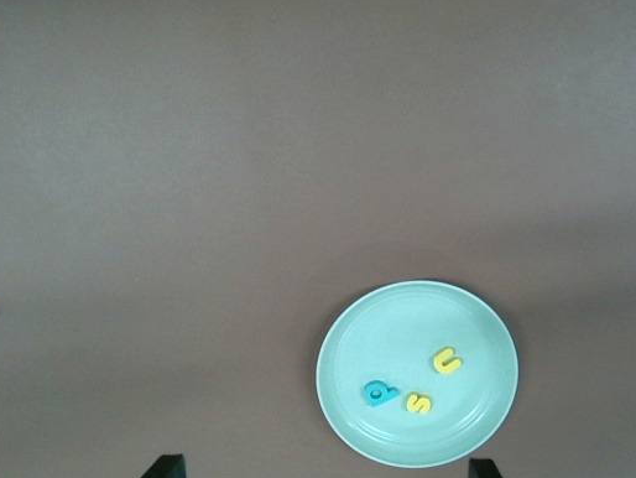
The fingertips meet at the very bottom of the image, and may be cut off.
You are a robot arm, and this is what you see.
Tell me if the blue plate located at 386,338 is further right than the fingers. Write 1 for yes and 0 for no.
1
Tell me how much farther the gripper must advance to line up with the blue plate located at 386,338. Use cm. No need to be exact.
32
